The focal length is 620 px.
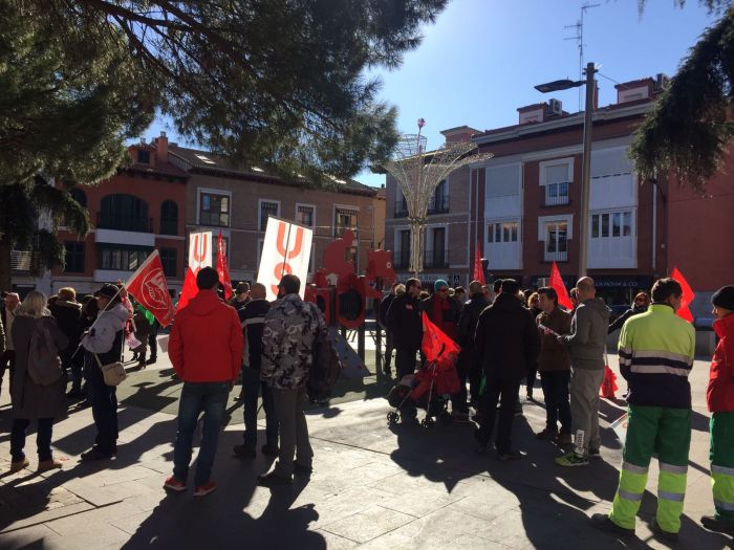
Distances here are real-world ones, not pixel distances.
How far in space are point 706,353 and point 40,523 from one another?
17597 mm

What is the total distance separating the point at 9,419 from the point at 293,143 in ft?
16.4

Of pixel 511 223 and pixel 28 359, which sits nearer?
pixel 28 359

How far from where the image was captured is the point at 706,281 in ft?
102

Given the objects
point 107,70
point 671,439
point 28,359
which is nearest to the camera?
point 671,439

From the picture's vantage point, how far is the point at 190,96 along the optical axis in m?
7.28

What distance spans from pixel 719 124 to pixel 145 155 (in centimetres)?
3796

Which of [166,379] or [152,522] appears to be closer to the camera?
[152,522]

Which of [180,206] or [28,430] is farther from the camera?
[180,206]

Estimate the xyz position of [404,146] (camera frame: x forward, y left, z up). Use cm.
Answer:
(2005, -120, 414)

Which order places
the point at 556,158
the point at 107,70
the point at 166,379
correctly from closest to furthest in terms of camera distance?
the point at 107,70, the point at 166,379, the point at 556,158

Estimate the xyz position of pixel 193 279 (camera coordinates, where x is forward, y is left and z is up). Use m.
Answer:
(8.80, 2.45, -0.06)

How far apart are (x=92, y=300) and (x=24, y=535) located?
19.7ft

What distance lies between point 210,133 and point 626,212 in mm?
30018

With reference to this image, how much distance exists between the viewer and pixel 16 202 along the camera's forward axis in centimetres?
1647

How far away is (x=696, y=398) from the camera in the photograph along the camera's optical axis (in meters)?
9.85

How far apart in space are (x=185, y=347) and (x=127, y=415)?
368cm

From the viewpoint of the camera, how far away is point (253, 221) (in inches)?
1752

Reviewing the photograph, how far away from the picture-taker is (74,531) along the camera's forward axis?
4.34 meters

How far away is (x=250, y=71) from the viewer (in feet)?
21.7

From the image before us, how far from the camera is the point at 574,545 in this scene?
418 cm

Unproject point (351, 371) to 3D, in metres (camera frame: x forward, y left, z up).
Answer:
(11.07, 0.27, -1.71)

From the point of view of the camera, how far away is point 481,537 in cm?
429
